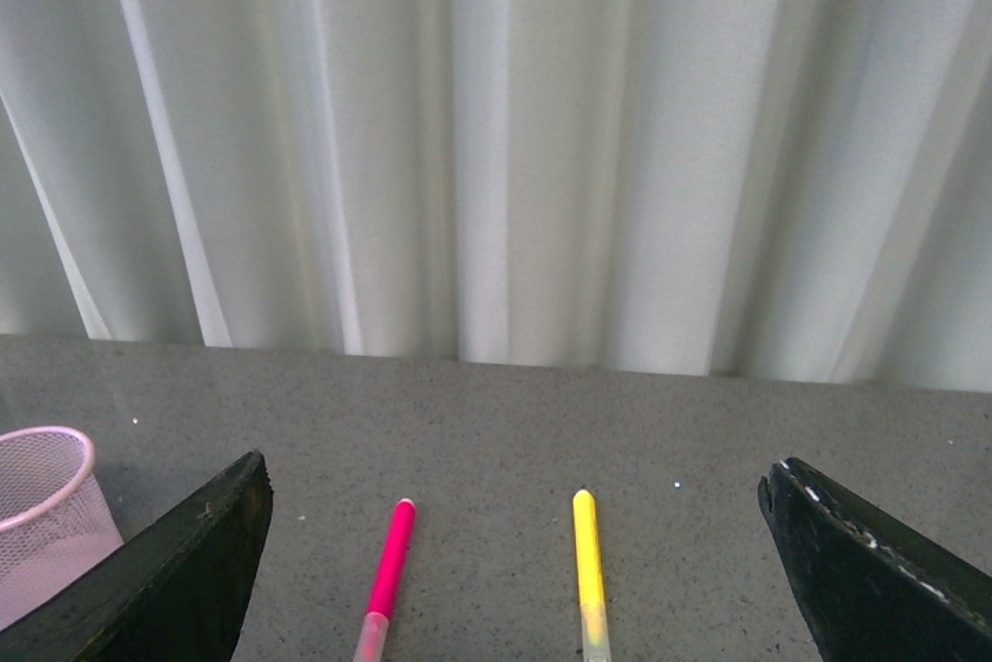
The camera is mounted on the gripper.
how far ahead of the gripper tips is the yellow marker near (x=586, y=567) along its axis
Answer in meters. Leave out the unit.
0.222

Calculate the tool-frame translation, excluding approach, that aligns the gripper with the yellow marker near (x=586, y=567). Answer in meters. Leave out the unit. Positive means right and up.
0.080, -0.284

